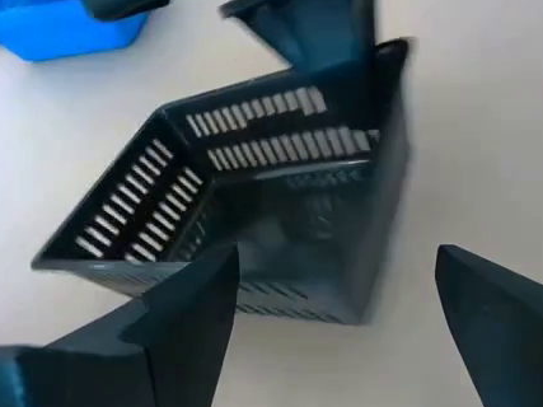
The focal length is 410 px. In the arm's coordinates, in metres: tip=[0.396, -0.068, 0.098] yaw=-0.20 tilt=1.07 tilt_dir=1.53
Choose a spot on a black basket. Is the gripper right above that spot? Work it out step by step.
Black basket: pixel (244, 171)
Spot straight below the gripper: (385, 366)
Gap right in the picture ≈ -0.067 m
Gap up in the picture ≈ 0.114 m
Picture right, in the arm's axes = (cos(yaw), sin(yaw)) = (cos(-0.20), sin(-0.20)) = (0.980, -0.199)
Picture up, in the arm's axes = (-sin(yaw), cos(yaw)) = (0.199, 0.980)
Move = gap right * picture right + gap up * picture up = -0.067 * (0.980, -0.199) + 0.114 * (0.199, 0.980) = (-0.043, 0.125) m
Goal = tip + move = (0.396, -0.068) + (-0.043, 0.125) = (0.353, 0.057) m
Distance to move = sqrt((-0.043)^2 + 0.125^2) = 0.132 m
Lined up (within 0.02 m)? 0.132 >= 0.02, so no
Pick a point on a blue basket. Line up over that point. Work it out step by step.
Blue basket: pixel (31, 15)
Spot straight below the gripper: (385, 366)
Gap right in the picture ≈ -0.260 m
Gap up in the picture ≈ 0.294 m
Picture right, in the arm's axes = (cos(yaw), sin(yaw)) = (cos(-0.20), sin(-0.20)) = (0.980, -0.199)
Picture up, in the arm's axes = (-sin(yaw), cos(yaw)) = (0.199, 0.980)
Move = gap right * picture right + gap up * picture up = -0.260 * (0.980, -0.199) + 0.294 * (0.199, 0.980) = (-0.196, 0.340) m
Goal = tip + move = (0.396, -0.068) + (-0.196, 0.340) = (0.200, 0.272) m
Distance to move = sqrt((-0.196)^2 + 0.340^2) = 0.392 m
Lined up before the move (within 0.02 m)? 0.392 >= 0.02, so no
